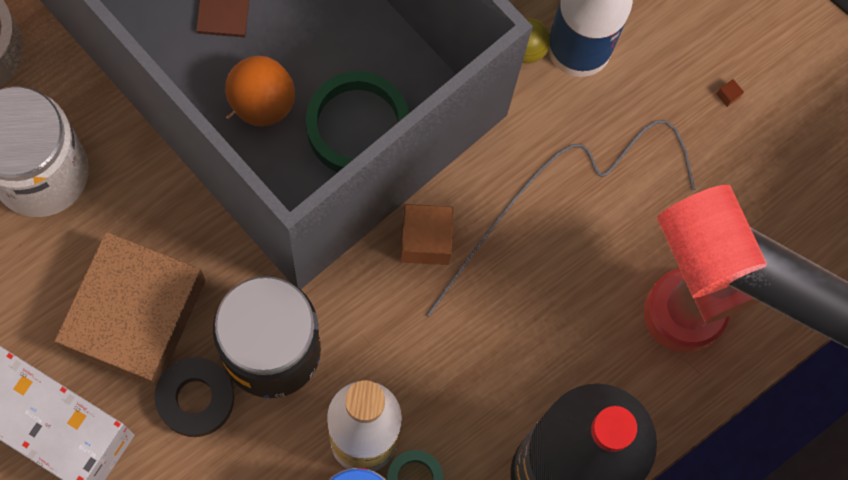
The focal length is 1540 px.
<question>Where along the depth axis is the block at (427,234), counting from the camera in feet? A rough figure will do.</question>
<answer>5</answer>
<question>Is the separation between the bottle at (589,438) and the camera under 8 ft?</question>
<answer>yep</answer>
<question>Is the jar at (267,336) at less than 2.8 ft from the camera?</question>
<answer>nope</answer>
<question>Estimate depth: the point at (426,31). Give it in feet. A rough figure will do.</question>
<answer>5</answer>
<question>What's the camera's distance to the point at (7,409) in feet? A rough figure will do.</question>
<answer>4</answer>
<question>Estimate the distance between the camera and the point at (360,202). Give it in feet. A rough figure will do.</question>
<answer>4</answer>
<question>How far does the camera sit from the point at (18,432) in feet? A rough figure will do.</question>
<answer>4</answer>
